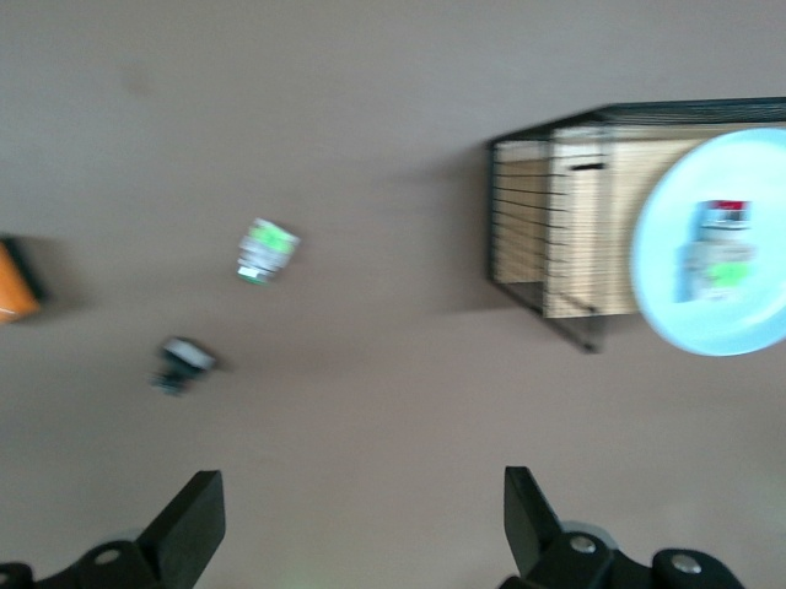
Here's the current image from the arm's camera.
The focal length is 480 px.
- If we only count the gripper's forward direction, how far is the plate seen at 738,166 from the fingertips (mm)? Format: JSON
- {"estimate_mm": 225}
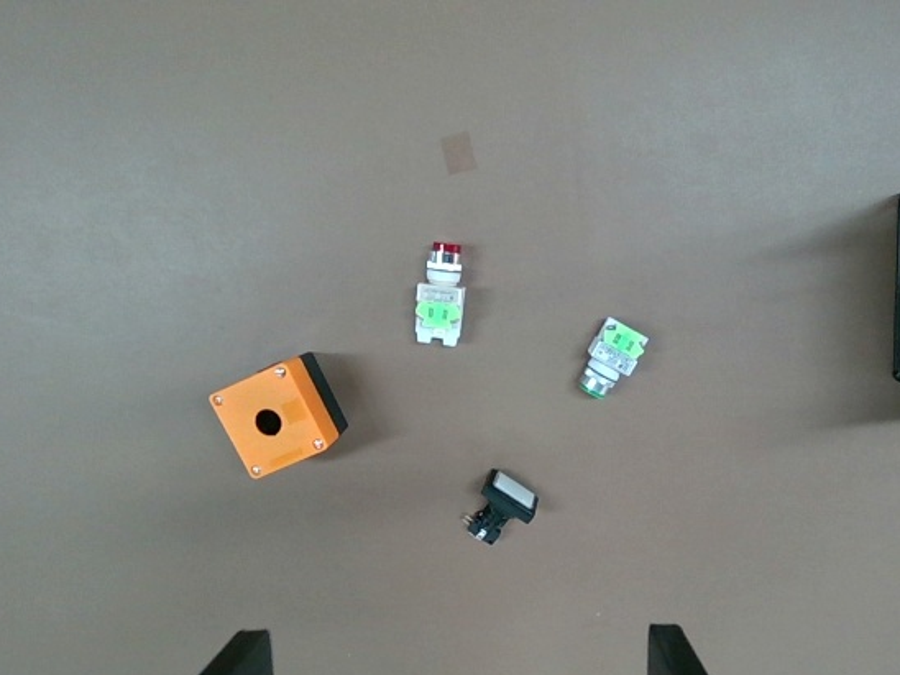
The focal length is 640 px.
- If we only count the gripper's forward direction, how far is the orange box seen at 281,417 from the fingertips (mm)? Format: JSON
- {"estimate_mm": 341}
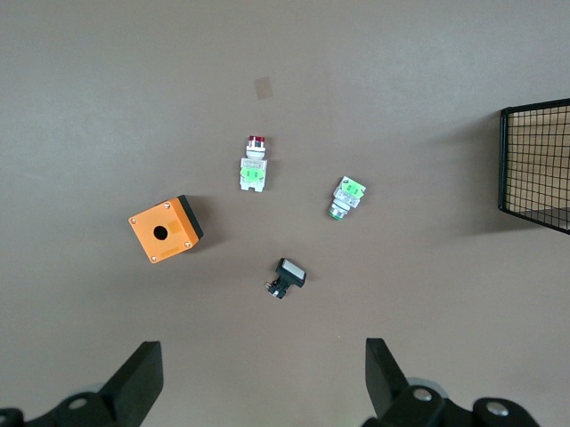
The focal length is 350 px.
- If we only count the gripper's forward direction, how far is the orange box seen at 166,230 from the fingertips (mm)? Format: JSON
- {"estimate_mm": 350}
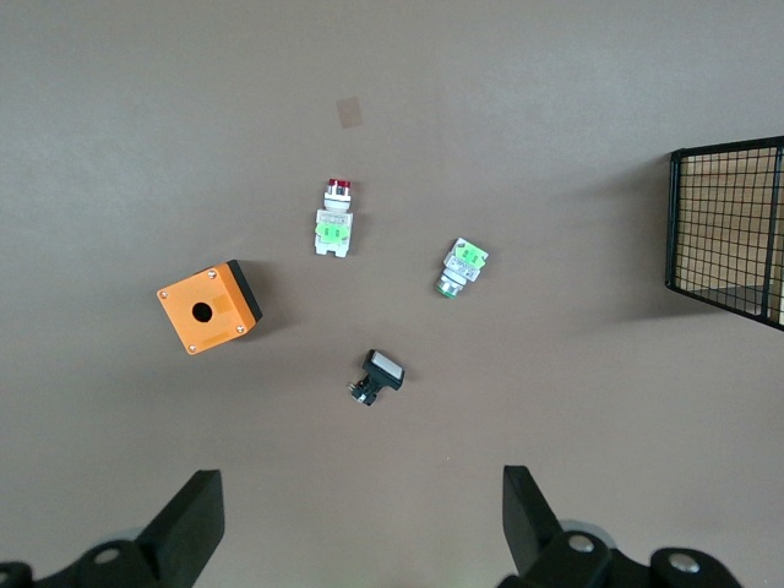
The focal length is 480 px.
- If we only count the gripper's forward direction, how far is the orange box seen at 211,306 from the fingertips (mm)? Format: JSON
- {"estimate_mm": 333}
